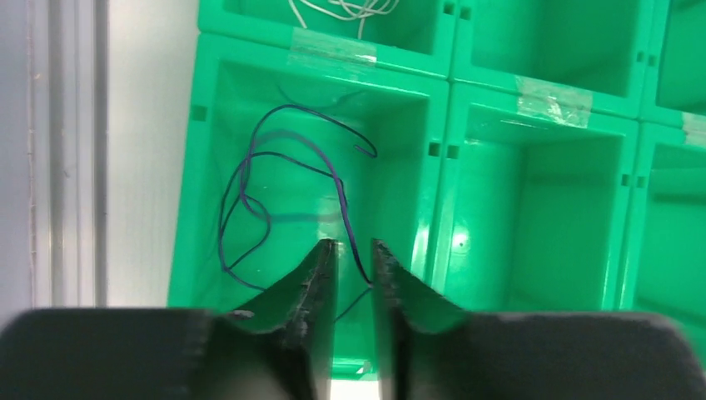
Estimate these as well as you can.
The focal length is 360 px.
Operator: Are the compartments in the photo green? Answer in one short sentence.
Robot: Yes, the compartments are green.
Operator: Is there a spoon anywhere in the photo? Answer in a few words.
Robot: No, no spoon.
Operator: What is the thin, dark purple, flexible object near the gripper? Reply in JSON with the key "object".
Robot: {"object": "cord"}
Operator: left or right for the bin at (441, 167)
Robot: right
